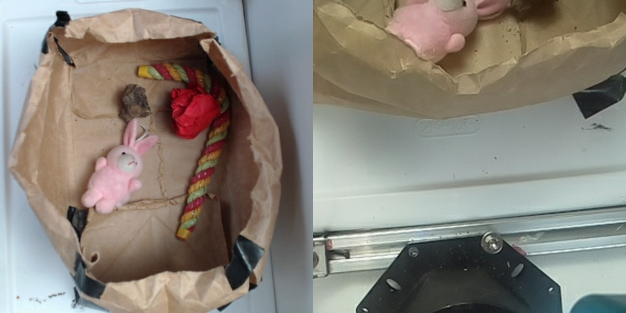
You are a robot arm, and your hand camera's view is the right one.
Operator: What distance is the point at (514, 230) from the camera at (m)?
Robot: The depth is 0.267 m.
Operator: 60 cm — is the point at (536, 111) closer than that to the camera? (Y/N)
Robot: Y
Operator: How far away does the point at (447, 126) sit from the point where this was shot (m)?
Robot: Looks like 0.269 m.
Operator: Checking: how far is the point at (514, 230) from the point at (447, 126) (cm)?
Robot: Best guess: 9.0 cm.
